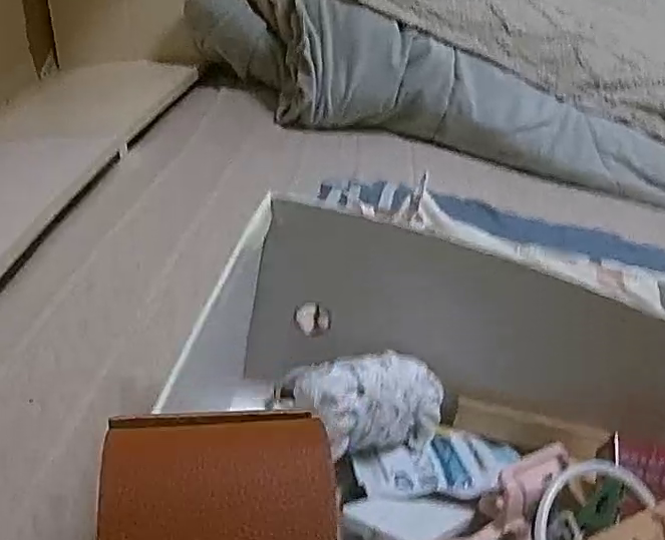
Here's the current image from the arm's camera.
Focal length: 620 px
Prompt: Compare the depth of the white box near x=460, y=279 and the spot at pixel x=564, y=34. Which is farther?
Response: The spot at pixel x=564, y=34.

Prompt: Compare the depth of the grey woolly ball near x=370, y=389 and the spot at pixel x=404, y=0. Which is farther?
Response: The spot at pixel x=404, y=0.

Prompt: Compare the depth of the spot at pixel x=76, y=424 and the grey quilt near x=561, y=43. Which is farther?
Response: The grey quilt near x=561, y=43.

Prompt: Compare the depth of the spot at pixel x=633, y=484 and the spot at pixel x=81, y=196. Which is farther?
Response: The spot at pixel x=81, y=196.

